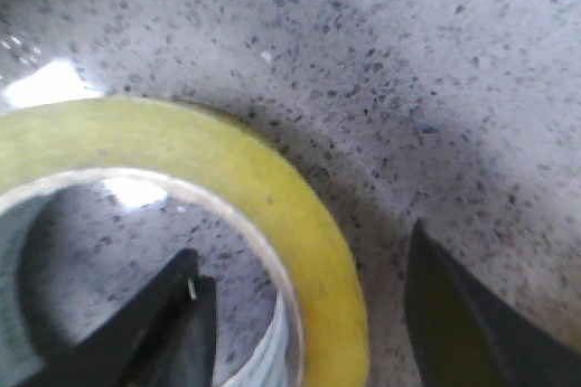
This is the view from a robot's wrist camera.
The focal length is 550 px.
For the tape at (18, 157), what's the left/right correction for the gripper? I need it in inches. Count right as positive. -2.3
